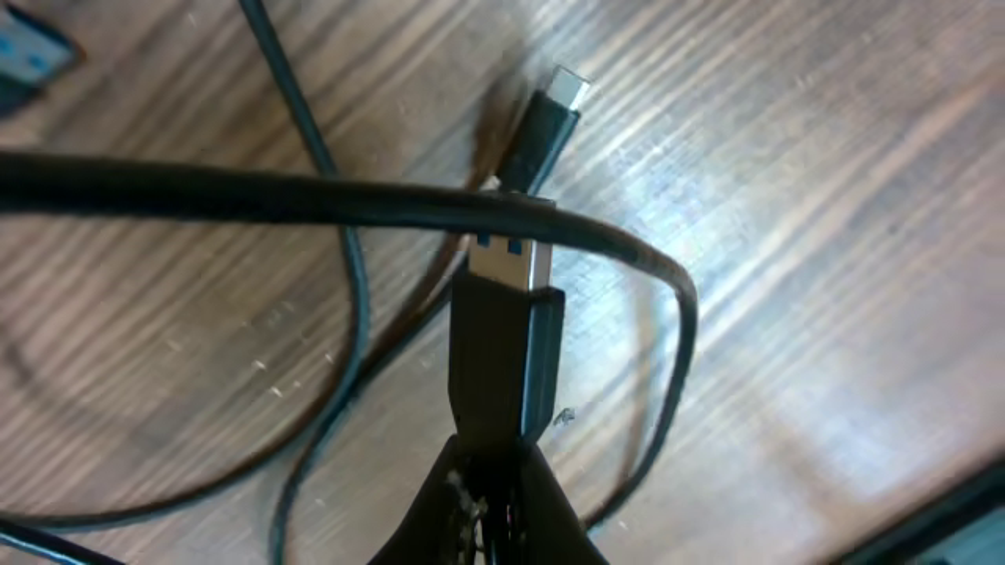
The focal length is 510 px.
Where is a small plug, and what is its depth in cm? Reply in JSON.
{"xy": [547, 129], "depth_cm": 12.1}
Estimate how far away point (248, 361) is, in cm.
14.8
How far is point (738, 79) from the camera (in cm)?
13.4
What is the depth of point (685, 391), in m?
0.187
